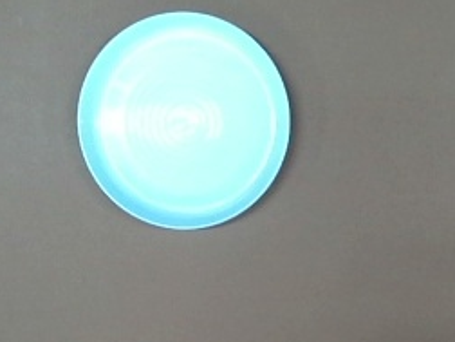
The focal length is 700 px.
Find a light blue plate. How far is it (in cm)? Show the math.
Location: (183, 107)
Edge pixels: (184, 13), (184, 228)
Size in pixels = 228 - 13 = 215 px
Physical size ≈ 18.5 cm
Depth = focal length × physical size / size in pixels = 700 × 18.5 / 215 = 60.2 cm
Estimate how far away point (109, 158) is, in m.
0.622
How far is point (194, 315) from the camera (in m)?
0.648
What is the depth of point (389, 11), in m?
0.607
